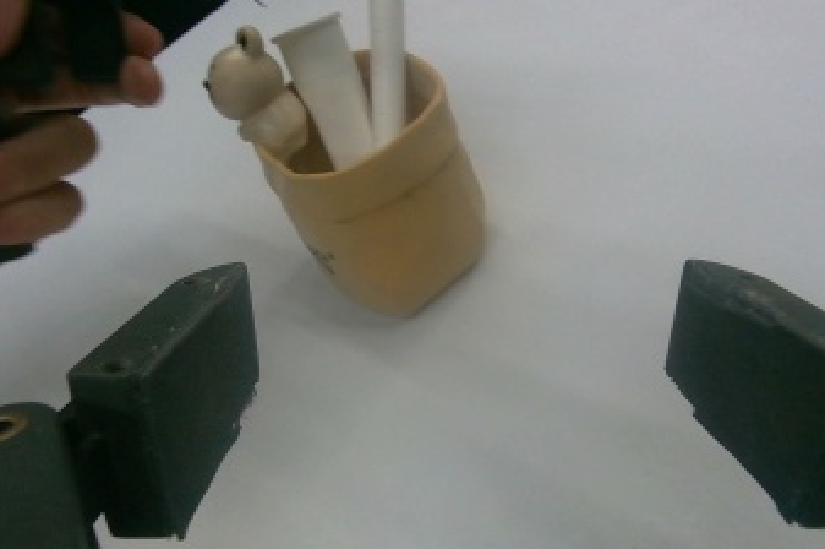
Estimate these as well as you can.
### I'd like the distance from the camera to the wider white tube at column 317, row 52. Tell me briefly.
Roughly 18.3 centimeters.

### Would the bear make it through a 1 centimeter-wide passage?
Nope

